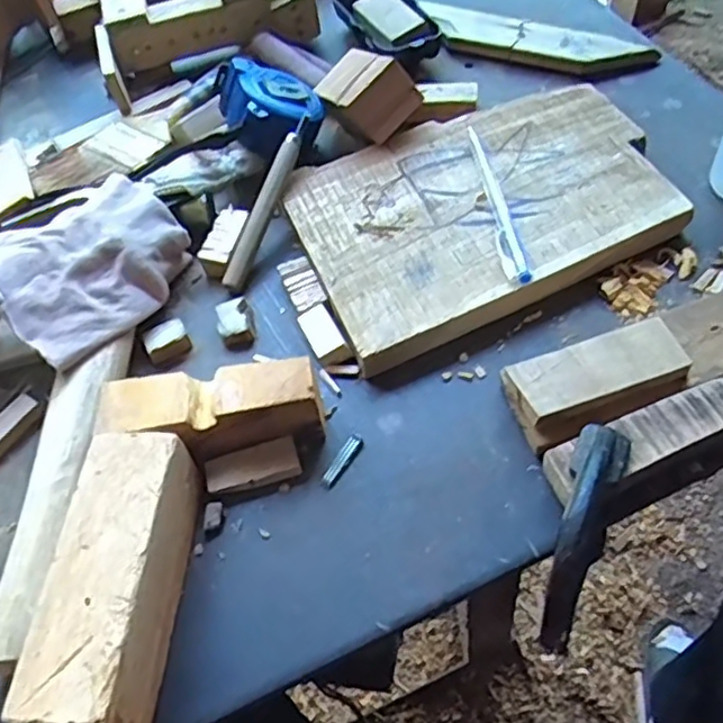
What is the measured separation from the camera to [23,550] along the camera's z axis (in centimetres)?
32.2

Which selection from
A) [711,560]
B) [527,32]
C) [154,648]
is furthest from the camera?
[711,560]

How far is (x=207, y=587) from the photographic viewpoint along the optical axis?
1.078 ft

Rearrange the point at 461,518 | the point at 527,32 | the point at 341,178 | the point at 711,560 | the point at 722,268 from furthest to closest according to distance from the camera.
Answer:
1. the point at 711,560
2. the point at 527,32
3. the point at 341,178
4. the point at 722,268
5. the point at 461,518

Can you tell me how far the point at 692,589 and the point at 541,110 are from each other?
2.750 feet

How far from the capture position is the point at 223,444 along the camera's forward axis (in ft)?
1.14

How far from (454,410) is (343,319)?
0.08 meters

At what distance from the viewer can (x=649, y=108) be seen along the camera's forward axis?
480 mm

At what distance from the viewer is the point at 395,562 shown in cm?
32.3

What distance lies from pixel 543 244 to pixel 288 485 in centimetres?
19.5

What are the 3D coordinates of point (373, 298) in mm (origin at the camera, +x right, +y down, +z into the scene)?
(7, -35, 390)

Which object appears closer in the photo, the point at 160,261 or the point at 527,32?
the point at 160,261

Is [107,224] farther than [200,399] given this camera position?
Yes

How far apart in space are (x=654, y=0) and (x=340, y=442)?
1.84 metres

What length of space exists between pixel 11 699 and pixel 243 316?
21.4 cm

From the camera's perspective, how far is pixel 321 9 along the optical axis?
574 millimetres

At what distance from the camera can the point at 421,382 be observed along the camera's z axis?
37.7cm

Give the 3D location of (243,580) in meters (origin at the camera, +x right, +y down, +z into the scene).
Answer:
(-0.055, 0.102, 0.327)

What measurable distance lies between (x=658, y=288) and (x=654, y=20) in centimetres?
168.9

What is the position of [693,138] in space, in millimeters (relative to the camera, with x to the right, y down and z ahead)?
(218, -146, 453)

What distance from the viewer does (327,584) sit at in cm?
32.1

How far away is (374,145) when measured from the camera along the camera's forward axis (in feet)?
1.53

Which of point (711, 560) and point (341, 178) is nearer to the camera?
point (341, 178)
